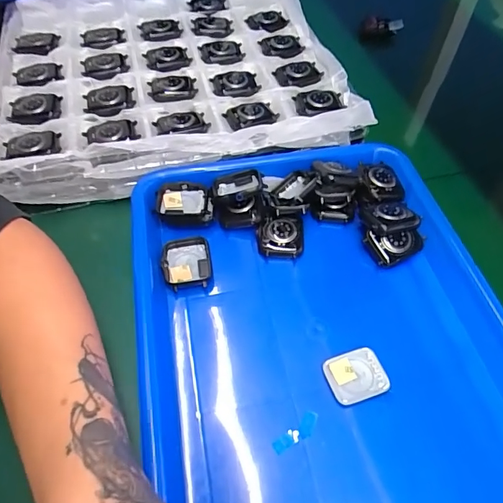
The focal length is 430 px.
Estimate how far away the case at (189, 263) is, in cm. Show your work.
Opposite edges: (176, 240), (176, 290)
Real span ≈ 4.0 cm
Span in pixels = 290 - 240 = 50 px
Depth = focal length × real span / span in pixels = 430 × 4.0 / 50 = 34.4 cm
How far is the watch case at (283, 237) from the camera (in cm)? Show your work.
Opposite edges: (257, 238), (303, 238)
Real span ≈ 3.9 cm
Span in pixels = 303 - 257 = 46 px
Depth = focal length × real span / span in pixels = 430 × 3.9 / 46 = 36.5 cm
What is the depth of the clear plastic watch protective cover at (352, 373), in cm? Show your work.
Opposite edges: (329, 386), (382, 366)
Real span ≈ 3.9 cm
Span in pixels = √((382 - 329)² + (386 - 366)²) = 57 px
Depth = focal length × real span / span in pixels = 430 × 3.9 / 57 = 29.4 cm
